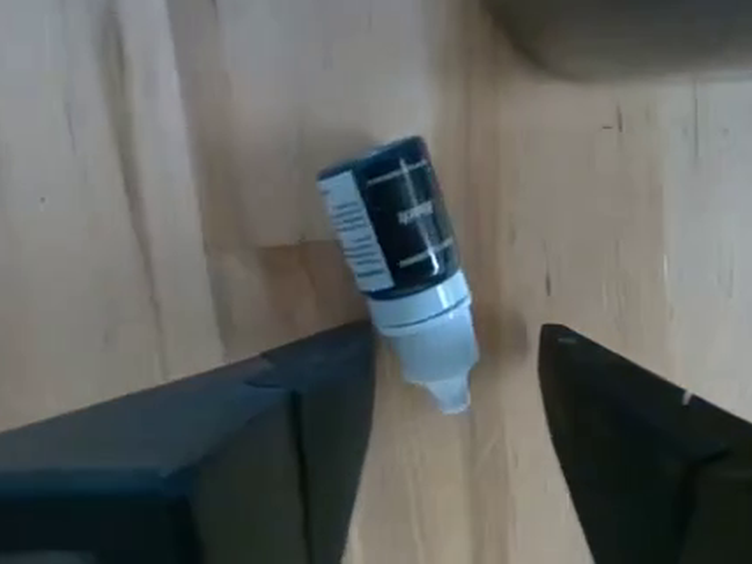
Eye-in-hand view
<question>up or down, gripper frame, gripper line to the dark bottle at (404, 270), how far</question>
<answer>Should be 20 millimeters up.</answer>
<question>which way to nudge the arm for the dark bottle at (404, 270), left or right</question>
<answer>Left, as far as I can tell.</answer>
